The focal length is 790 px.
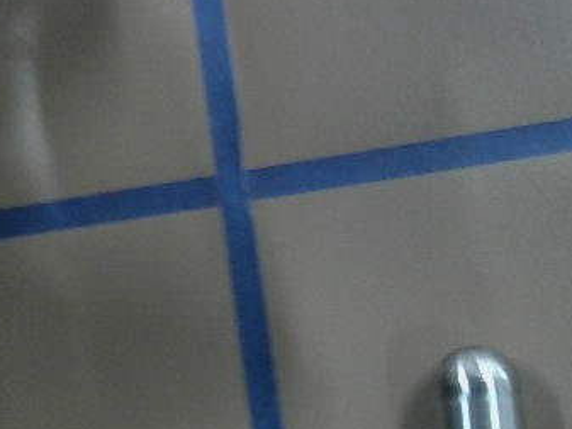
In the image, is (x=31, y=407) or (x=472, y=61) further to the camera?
(x=31, y=407)

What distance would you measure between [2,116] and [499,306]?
167 millimetres

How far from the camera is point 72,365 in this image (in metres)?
0.252

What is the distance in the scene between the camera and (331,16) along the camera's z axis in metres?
0.242

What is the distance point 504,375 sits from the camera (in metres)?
0.213

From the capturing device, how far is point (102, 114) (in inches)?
10.03

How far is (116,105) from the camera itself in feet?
0.834

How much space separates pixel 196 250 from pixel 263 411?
5.3 cm

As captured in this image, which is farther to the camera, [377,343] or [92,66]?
[92,66]

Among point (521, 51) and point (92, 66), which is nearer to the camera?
point (521, 51)

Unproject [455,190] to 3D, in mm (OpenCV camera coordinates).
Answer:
(51, -7, 232)

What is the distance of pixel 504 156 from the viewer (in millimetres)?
230

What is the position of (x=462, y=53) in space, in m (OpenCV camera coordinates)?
(0.053, -0.049, 0.234)

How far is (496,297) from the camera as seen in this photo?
228 mm

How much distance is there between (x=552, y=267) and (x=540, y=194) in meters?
0.022

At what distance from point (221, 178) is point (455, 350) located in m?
0.088

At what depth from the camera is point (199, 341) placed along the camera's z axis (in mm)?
245

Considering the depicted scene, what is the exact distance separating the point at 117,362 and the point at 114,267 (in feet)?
0.096

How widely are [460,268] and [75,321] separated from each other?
12.0cm

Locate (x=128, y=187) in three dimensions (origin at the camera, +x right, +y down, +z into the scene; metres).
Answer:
(-0.049, -0.009, 0.252)

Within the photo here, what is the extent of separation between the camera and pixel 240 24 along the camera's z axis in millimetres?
248
